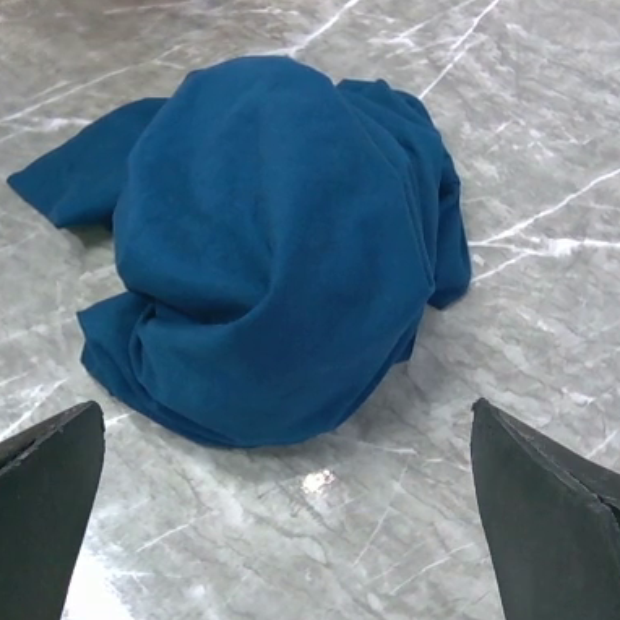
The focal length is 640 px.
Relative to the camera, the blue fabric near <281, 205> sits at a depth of 283 millimeters.
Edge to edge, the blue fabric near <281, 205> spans 239 millimeters.
